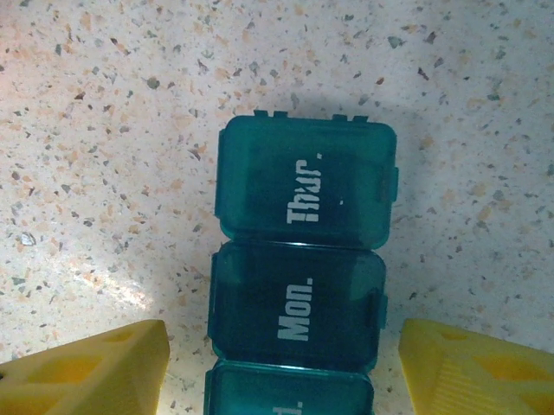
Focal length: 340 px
Work out which of pixel (x=459, y=165) and pixel (x=22, y=364) is closer to the camera.
pixel (x=22, y=364)
how far away is the containers at (x=299, y=260) from the camera in this shot
Measure in centimeters.
8.1
I'm wondering how far the containers at (x=299, y=260) is from pixel (x=145, y=340). Measure in centimeters.
4.1
Check whether the distance from the camera to pixel (x=145, y=340) is below 3 cm. Return a boolean.
false
What's the depth to pixel (x=513, y=347) in centimeters?
7.2
If you stretched a string from pixel (x=478, y=48) straight to pixel (x=137, y=57), how long would it be in centimeters?
9.8
How much distance lies between pixel (x=22, y=364) and pixel (x=447, y=34), point to point in centimeters?
13.0
